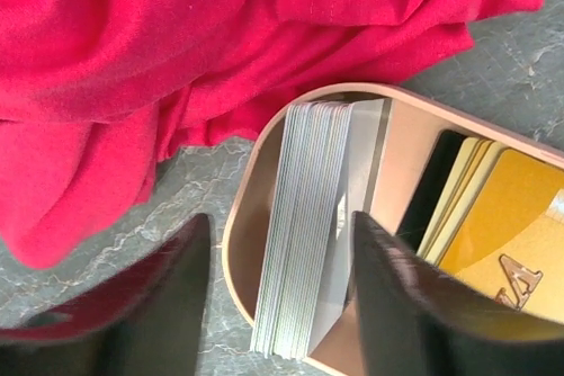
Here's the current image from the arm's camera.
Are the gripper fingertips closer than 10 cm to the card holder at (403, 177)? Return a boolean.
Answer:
True
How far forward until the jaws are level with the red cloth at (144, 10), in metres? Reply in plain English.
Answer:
Ignoring sideways offset, the red cloth at (144, 10) is ahead of the fingertips along the gripper's axis by 0.030 m.
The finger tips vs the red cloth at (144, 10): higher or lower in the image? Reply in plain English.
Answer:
The finger tips are lower in the image.
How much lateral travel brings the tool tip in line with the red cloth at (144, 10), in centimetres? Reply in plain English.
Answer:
Lining my fingers up with the red cloth at (144, 10) takes a sideways move of 3.5 cm left.
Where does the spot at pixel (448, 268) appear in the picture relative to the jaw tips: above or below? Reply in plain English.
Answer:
In the picture, the spot at pixel (448, 268) is below the jaw tips.
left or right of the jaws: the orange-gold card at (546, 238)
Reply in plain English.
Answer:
Measured against the claw, the orange-gold card at (546, 238) lies right.
